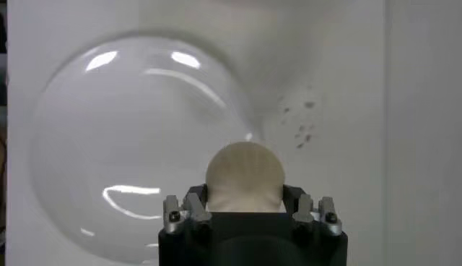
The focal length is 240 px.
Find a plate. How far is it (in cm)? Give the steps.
Pixel: (129, 129)
Opposite edges: (61, 228), (197, 48)
Apparent size = sqrt((197 - 61)^2 + (228 - 48)^2) = 226 px
Actual size: about 31.7 cm
Distance from the camera = focal length * actual size / apparent size = 240 * 31.7 / 226 = 33.7 cm
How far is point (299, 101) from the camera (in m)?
0.402
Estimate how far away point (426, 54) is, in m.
0.405
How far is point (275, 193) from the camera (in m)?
0.211
